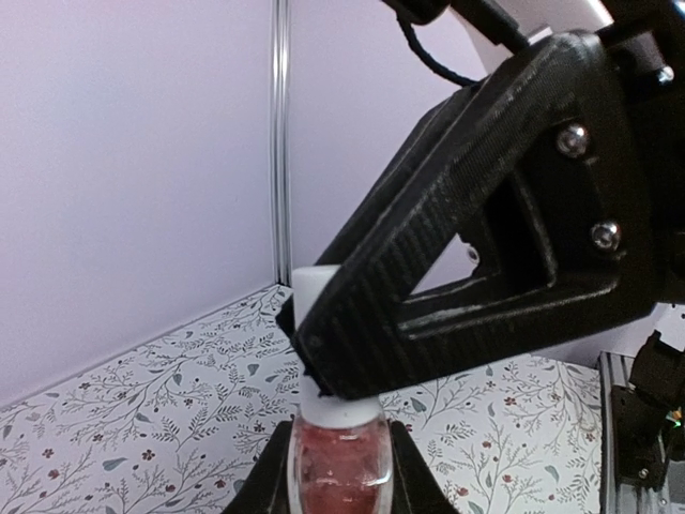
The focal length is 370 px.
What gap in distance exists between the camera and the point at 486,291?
7.6cm

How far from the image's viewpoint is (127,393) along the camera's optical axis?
1.447 ft

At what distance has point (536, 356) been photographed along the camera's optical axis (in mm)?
578

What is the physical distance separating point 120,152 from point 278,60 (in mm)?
421

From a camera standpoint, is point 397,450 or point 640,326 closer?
point 397,450

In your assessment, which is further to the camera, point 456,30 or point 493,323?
point 456,30

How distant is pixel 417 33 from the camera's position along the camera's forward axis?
22.77 inches

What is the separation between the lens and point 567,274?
2.76 inches

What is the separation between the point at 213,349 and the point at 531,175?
59.5 centimetres

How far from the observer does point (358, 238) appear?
7.7cm

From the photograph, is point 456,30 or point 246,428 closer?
point 246,428

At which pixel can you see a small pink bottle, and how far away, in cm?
(340, 464), 6.7 cm

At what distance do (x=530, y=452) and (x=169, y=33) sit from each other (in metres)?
0.841

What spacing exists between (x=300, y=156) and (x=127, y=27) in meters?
0.460

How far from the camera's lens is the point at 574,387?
456 mm

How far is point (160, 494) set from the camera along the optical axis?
294 millimetres

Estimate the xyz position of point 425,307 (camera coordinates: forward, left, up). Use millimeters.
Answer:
(70, -17, -11)

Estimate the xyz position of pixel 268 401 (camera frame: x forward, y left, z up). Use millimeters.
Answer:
(462, 96, -202)
